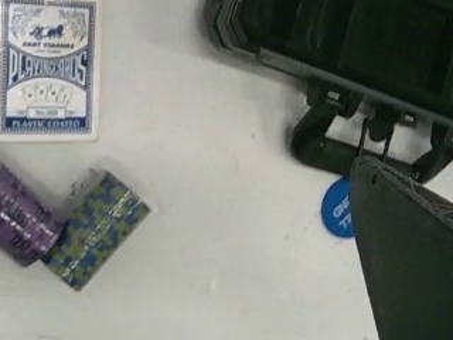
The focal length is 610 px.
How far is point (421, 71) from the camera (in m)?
0.485
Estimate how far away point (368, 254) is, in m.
0.133
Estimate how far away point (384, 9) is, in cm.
46.6
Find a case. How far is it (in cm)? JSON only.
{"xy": [428, 40], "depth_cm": 48.6}
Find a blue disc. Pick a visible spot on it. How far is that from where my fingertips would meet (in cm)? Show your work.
Where the fingertips would meet: pixel (167, 168), depth ~ 14.9 cm
Blue disc: pixel (336, 203), depth ~ 47.4 cm
Ahead = object depth - fingertip depth = 47.4 - 14.9 = 32.5 cm
Right of the fingertips ~ 11.9 cm
Down from the fingertips ~ 6.4 cm
Straight-line distance = sqrt(ahead**2 + right**2 + down**2) = sqrt(32.5**2 + 11.9**2 + 6.4**2) = 35.2 cm
